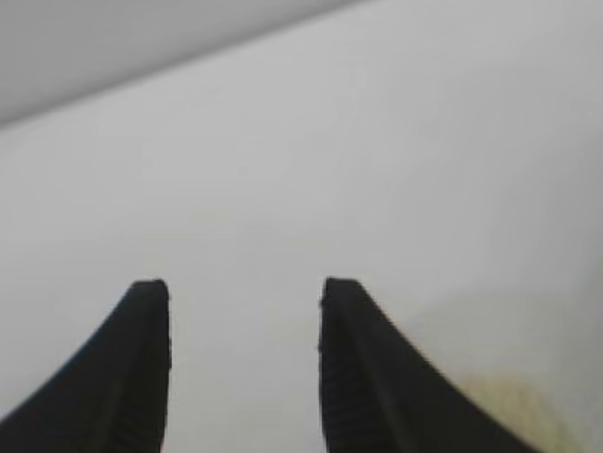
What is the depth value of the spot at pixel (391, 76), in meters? 0.399
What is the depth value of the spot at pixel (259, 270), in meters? 0.335
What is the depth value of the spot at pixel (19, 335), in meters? 0.330
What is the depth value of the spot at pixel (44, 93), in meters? 0.423
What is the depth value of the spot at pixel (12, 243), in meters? 0.358
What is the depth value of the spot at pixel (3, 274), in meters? 0.349
